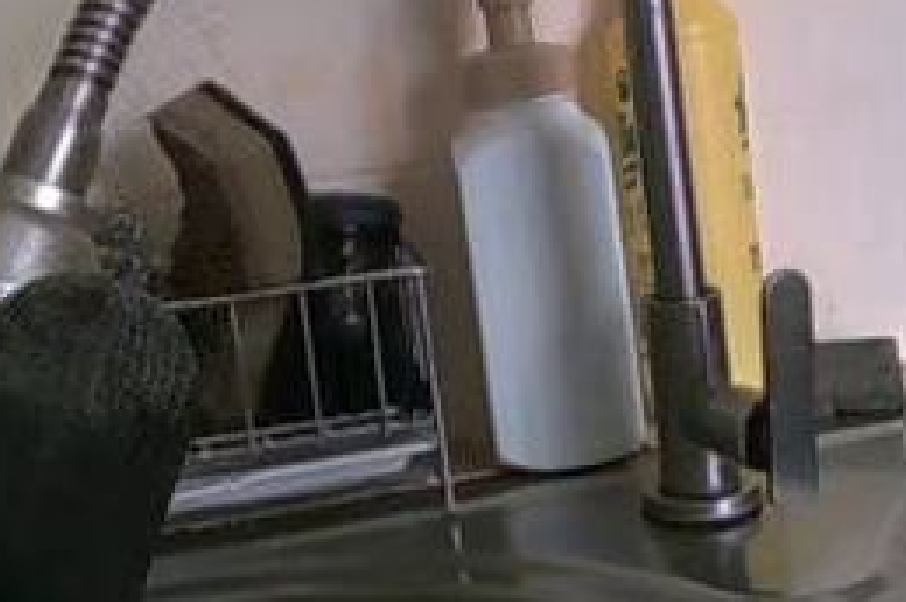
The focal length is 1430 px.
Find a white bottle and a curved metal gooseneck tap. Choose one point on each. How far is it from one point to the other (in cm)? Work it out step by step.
White bottle: pixel (536, 183), depth: about 48.9 cm
Curved metal gooseneck tap: pixel (15, 229), depth: about 28.7 cm
Gap in the image plane: about 11.6 cm
Depth gap = 48.9 - 28.7 = 20.2 cm
Distance = sqrt(gap in the image plane^2 + depth gap^2) = sqrt(11.6^2 + 20.2^2) = 23.3 cm
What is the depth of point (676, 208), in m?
0.447
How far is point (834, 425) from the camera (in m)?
0.527
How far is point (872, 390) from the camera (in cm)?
53.2
